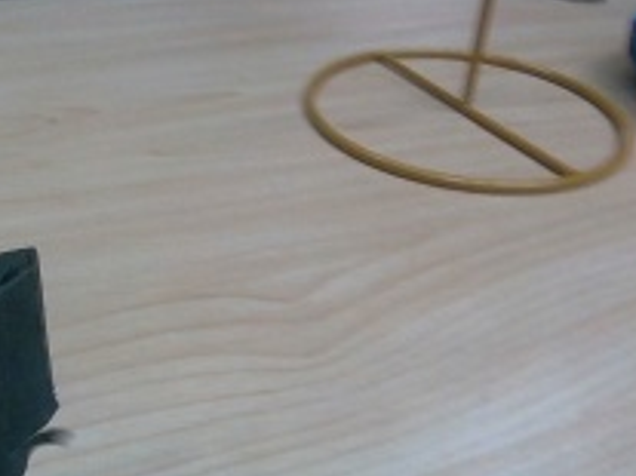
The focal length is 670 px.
Q: between the point at (530, 155) and the point at (19, 431) which is further from camera
A: The point at (530, 155).
Q: please estimate depth for the point at (514, 388)
A: 19.1 cm.
Q: The point at (115, 241) closer than 57 cm to the lens?
A: Yes.
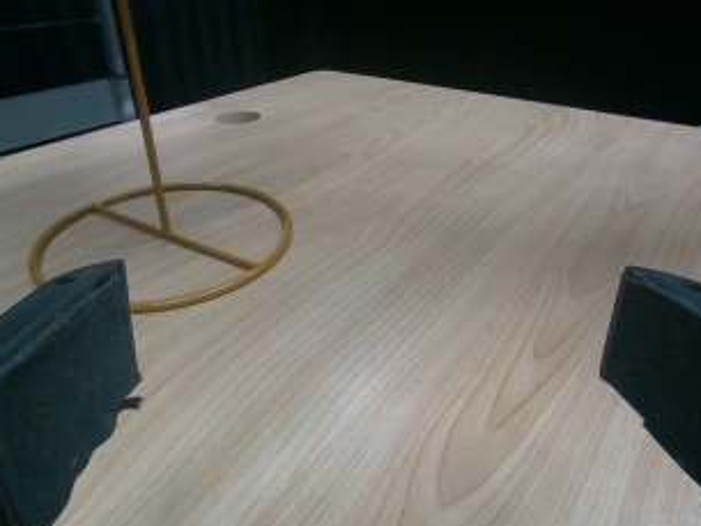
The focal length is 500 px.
Q: between the point at (19, 455) and the point at (302, 274) which is further from camera
A: The point at (302, 274).
Q: please estimate depth for the point at (557, 437)
A: 19.0 cm.
Q: The point at (437, 414) closer than 30 cm to the lens?
A: Yes.
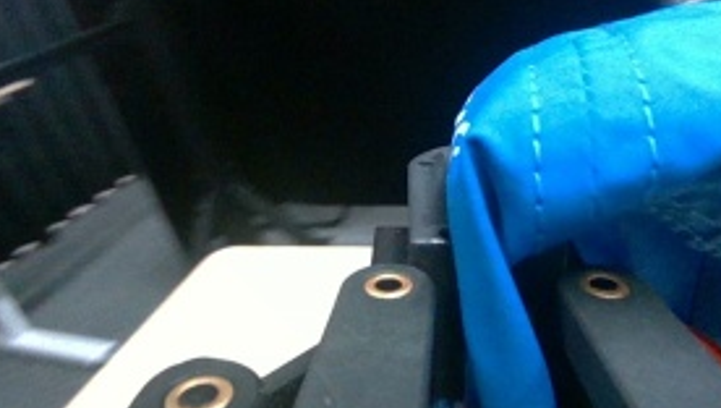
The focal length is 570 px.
Q: between the point at (147, 244) and the point at (685, 95) which is further from camera
A: The point at (147, 244).
Q: please estimate depth for the point at (581, 202)
A: 6.8 cm.
Q: The point at (184, 124) closer than 280 cm to the lens?
A: Yes.
